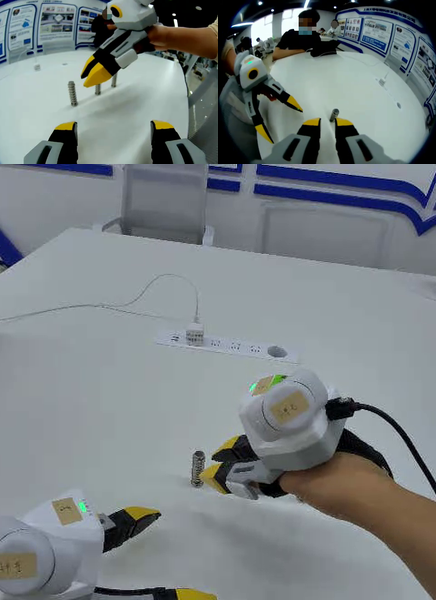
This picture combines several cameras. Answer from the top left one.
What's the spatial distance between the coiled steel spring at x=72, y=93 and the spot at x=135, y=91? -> roughly 0.188 m
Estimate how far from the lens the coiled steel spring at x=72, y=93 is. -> roughly 0.181 m
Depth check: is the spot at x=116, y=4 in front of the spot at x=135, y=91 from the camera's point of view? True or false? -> true
